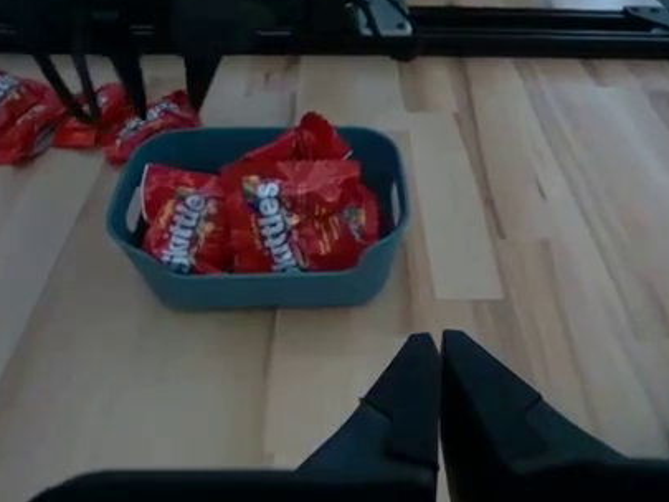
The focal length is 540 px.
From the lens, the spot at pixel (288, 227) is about 0.284 m away.
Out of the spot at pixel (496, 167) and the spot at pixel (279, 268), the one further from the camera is the spot at pixel (496, 167).
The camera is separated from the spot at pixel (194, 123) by 0.433 m.
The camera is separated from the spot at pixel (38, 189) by 0.390 m.
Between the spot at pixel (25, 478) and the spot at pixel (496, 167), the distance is 0.347 m.
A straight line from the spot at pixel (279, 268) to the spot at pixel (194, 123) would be 0.200 m long.
